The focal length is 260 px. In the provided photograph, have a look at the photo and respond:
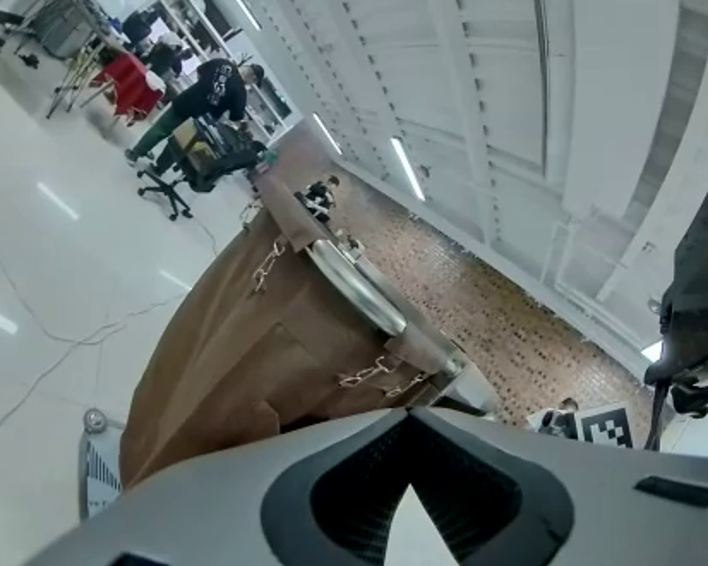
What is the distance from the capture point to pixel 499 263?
3.22m

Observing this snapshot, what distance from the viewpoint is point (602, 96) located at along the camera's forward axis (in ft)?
2.64

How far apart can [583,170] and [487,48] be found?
1.16 meters

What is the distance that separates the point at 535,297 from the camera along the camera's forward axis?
111.02 inches

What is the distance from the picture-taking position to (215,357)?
0.31 metres

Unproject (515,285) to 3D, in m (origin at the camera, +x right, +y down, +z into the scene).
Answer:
(2.131, 0.051, 3.015)

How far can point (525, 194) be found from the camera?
208.8 centimetres

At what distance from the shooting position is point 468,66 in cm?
156.3

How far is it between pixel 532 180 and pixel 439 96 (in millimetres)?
1255

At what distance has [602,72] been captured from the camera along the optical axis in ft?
2.33

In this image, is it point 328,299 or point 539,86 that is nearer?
point 328,299

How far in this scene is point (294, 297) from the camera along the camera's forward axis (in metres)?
0.29

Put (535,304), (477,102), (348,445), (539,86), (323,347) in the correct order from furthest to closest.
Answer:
1. (535,304)
2. (477,102)
3. (539,86)
4. (323,347)
5. (348,445)

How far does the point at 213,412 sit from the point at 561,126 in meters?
2.24

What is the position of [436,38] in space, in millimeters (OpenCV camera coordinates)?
(583, -2079, 1596)

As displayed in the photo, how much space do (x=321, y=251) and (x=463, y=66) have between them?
7.685 feet

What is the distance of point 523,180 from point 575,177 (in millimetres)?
643

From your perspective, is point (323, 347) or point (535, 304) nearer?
point (323, 347)

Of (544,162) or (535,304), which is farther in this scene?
(535,304)

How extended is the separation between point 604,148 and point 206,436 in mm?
2114

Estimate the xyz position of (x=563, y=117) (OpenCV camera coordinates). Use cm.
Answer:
(137.4, -115.4, 120.0)

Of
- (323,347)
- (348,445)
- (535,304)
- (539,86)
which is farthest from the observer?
(535,304)

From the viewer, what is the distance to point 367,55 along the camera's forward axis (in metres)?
2.50
